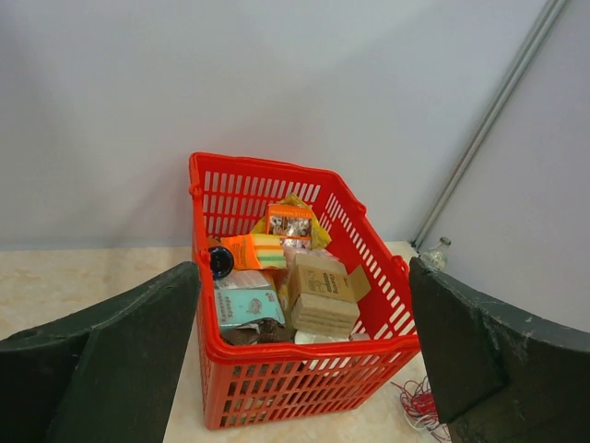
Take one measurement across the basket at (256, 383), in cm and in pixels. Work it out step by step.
True span ≈ 46.5 cm
Edge pixels: (294, 165), (314, 415)
Span in pixels = √((314 − 294)² + (415 − 165)²) = 251 px
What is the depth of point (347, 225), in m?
0.714
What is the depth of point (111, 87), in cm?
59.1
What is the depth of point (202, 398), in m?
0.551
